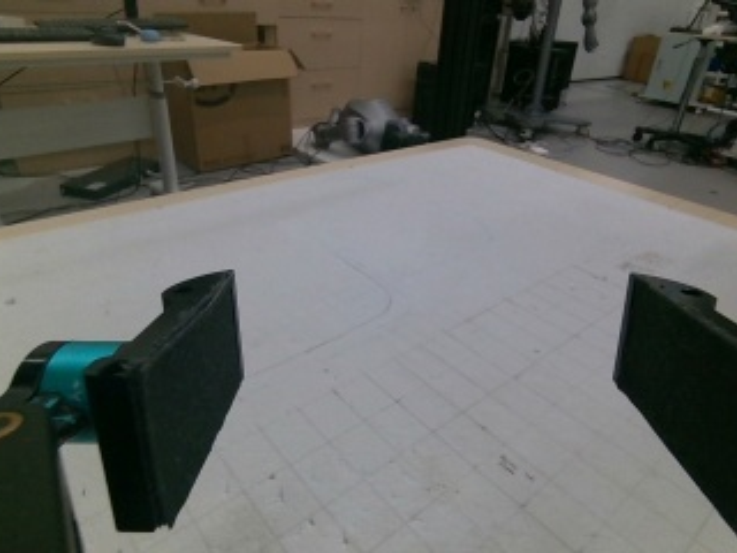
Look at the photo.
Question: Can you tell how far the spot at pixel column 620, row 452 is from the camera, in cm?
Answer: 21.4 cm.

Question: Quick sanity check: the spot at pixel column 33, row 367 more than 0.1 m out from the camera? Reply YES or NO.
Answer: NO.

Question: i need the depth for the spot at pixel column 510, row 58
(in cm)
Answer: 362.6 cm.

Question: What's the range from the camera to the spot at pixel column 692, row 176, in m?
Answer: 2.717 m.

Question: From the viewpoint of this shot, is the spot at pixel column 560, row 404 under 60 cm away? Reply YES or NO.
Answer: YES.

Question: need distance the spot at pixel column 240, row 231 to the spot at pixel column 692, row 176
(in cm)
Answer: 305.1 cm.

